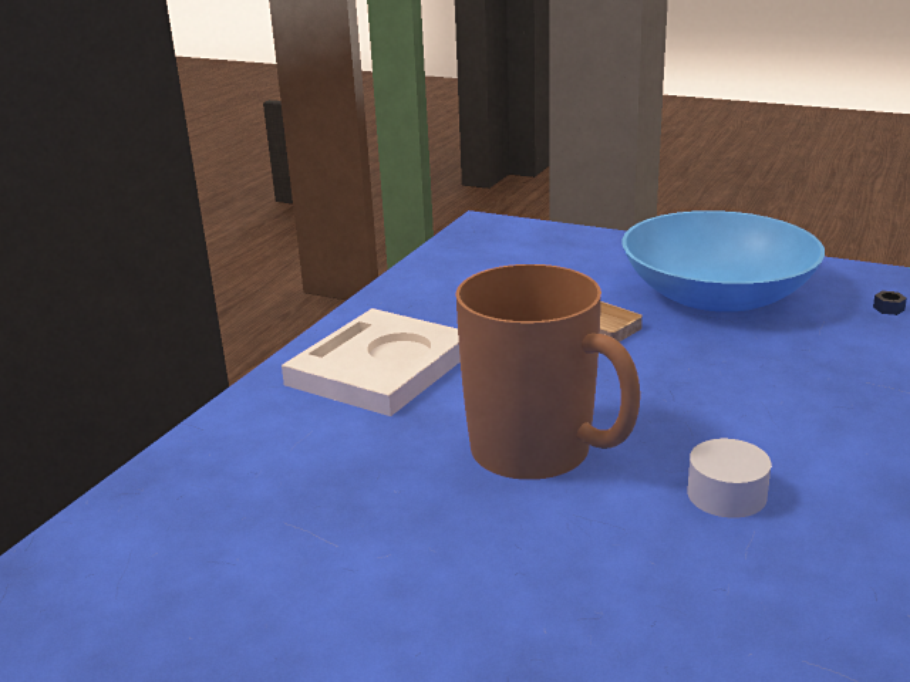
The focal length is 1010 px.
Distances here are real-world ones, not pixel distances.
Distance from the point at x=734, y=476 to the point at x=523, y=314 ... 152 millimetres
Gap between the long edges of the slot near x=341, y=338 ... 11 millimetres
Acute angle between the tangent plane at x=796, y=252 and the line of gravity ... 34 deg
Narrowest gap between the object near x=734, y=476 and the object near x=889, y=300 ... 247 millimetres
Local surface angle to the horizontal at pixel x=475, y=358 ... 88 deg
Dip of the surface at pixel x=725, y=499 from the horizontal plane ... 90 deg
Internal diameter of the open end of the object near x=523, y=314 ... 73 millimetres
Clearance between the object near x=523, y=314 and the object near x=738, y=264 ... 145 millimetres
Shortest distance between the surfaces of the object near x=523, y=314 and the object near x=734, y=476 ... 33 millimetres
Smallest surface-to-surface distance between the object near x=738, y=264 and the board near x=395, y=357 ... 133 millimetres
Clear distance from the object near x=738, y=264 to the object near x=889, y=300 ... 47 millimetres
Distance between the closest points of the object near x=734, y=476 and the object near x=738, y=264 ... 169 millimetres
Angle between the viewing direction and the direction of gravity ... 63 deg
